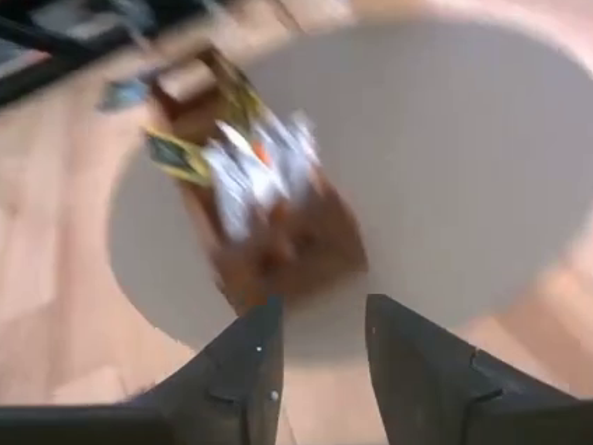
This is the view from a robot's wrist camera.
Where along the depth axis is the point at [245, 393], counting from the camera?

6.0 cm.

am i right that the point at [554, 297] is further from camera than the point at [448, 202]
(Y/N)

N.

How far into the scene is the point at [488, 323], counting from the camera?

23.0 cm.

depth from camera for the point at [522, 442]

4.9 cm.

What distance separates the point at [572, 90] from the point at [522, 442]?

34.6 cm.

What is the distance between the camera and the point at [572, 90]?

32.7 cm.

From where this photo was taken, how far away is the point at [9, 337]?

31.9 cm.

